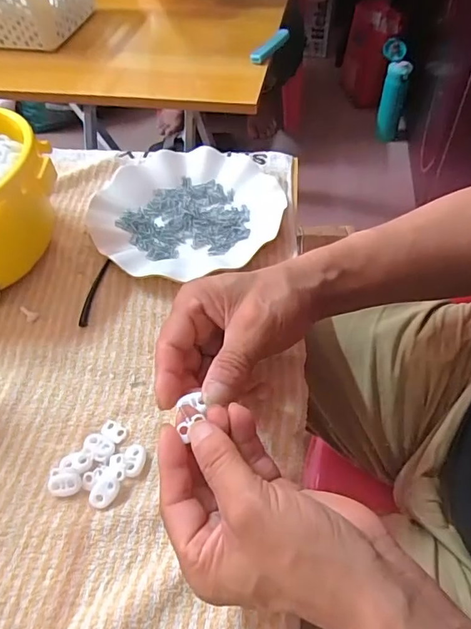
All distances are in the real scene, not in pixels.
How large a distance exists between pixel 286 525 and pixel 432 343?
0.911ft

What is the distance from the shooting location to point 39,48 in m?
0.740

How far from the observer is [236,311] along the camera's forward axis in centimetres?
30.4

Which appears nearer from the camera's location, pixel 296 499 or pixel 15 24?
pixel 296 499

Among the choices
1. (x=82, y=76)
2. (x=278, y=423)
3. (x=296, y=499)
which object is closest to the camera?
(x=296, y=499)

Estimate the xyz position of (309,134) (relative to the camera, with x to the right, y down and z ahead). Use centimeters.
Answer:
(24.6, -59.4, 157.7)

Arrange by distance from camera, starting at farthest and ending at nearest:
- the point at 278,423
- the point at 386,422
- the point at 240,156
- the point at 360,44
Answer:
the point at 360,44 > the point at 240,156 > the point at 386,422 > the point at 278,423

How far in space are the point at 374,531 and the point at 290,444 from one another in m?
0.104

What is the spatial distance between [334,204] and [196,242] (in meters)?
0.899

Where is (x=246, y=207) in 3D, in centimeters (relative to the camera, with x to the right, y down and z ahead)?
(1.2, -10.7, 47.5)

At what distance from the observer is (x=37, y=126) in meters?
1.396

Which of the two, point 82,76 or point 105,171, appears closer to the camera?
point 105,171

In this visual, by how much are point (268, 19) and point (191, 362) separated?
2.590 feet

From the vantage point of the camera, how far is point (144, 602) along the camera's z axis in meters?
0.272

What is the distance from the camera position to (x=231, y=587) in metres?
0.224

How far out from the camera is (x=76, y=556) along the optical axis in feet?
0.963

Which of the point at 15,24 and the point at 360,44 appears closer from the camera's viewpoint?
the point at 15,24

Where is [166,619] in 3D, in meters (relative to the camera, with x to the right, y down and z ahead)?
(-0.040, 0.178, 0.272)

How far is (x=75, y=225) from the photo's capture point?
488mm

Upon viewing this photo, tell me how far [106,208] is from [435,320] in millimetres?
337

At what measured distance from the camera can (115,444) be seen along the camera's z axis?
0.334 meters

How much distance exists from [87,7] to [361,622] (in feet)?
3.064

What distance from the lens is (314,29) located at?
169.1cm
